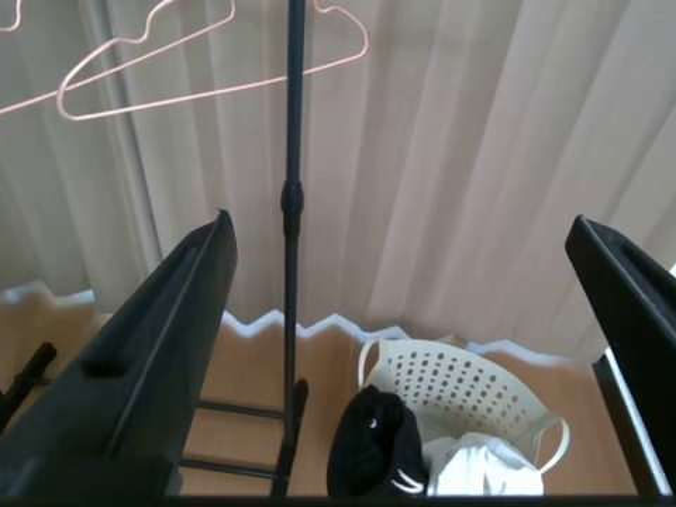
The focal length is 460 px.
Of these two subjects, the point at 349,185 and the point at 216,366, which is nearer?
the point at 349,185

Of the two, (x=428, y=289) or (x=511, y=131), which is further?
(x=428, y=289)

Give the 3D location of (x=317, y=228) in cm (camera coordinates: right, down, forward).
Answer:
(-5.3, -6.5, 121.8)

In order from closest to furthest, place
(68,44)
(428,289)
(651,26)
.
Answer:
1. (651,26)
2. (68,44)
3. (428,289)

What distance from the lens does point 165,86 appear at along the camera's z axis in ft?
3.27

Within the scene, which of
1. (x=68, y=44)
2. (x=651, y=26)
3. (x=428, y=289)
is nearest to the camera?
(x=651, y=26)

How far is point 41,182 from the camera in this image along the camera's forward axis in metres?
1.21

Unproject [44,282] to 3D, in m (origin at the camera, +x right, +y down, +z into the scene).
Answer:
(-0.905, 0.089, 1.467)

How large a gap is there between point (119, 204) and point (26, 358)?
1.781ft

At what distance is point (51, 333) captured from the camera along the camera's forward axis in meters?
1.43

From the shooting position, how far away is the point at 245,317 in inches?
57.54

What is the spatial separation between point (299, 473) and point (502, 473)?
1.796 feet

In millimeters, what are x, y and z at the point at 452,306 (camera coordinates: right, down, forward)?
(356, 164, 1398)

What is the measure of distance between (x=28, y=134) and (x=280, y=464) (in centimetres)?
100.1

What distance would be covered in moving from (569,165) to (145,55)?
0.94 meters

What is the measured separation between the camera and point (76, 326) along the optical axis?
1.46 metres

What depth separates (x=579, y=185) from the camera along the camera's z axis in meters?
1.06

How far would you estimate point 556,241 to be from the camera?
1183 mm

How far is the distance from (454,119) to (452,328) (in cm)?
73.8

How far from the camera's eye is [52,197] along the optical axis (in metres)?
1.25

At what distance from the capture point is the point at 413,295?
4.602 feet

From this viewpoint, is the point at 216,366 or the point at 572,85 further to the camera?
the point at 216,366

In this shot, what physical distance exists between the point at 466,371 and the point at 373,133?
2.069 ft
